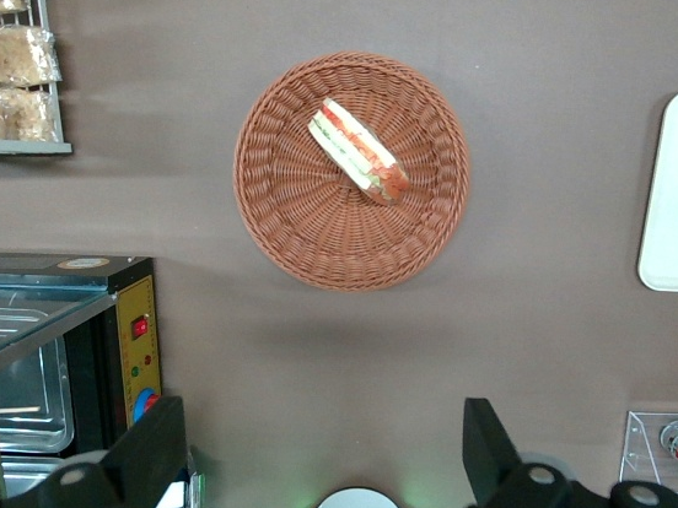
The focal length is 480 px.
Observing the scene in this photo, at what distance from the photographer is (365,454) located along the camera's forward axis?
73.0cm

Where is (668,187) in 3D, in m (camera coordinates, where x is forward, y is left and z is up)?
(0.604, -0.436, 0.088)

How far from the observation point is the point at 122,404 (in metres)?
0.618

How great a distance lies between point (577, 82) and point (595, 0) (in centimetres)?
9.8

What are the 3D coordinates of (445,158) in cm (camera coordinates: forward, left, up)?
(59.9, -13.5, 12.1)

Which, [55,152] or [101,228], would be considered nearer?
[55,152]

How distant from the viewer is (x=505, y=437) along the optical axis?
120 mm

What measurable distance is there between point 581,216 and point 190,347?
0.586 m

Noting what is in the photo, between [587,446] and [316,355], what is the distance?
43.0cm

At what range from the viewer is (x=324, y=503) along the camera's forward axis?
725 millimetres

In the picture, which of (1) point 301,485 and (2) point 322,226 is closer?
(2) point 322,226

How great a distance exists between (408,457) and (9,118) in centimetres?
71.7

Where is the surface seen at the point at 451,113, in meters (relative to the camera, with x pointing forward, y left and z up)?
(0.559, -0.134, 0.167)

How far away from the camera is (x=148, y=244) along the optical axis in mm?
691

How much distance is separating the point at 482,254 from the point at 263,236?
29.7cm

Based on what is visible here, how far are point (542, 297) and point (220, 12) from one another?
574 millimetres

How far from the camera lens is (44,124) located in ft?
2.046

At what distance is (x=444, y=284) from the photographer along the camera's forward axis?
2.174 feet

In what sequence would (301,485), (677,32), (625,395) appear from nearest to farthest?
(677,32)
(625,395)
(301,485)

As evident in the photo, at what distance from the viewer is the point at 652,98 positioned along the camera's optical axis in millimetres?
586

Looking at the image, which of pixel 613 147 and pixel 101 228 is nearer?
pixel 613 147

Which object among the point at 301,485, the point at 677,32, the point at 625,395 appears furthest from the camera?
the point at 301,485

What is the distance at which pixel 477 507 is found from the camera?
0.284 feet
